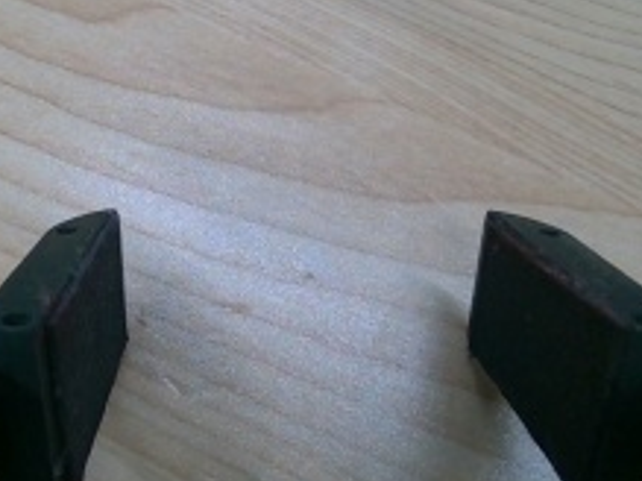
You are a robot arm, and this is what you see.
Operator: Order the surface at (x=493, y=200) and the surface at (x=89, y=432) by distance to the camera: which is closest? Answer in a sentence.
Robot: Of the surface at (x=493, y=200) and the surface at (x=89, y=432), the camera is closer to the surface at (x=89, y=432).
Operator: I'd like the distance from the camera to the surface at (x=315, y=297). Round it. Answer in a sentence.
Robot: The range from the camera to the surface at (x=315, y=297) is 11 cm.
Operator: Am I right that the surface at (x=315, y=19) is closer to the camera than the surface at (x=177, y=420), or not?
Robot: no
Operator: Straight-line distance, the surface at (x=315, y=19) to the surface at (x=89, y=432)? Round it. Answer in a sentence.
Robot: The straight-line distance between the surface at (x=315, y=19) and the surface at (x=89, y=432) is 11 cm.
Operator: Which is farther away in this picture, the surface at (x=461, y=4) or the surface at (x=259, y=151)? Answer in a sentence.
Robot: In this photo, of the surface at (x=461, y=4) and the surface at (x=259, y=151), the more distant one is the surface at (x=461, y=4).
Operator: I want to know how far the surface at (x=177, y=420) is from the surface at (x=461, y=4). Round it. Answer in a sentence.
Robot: The actual distance between the surface at (x=177, y=420) and the surface at (x=461, y=4) is close to 11 cm.
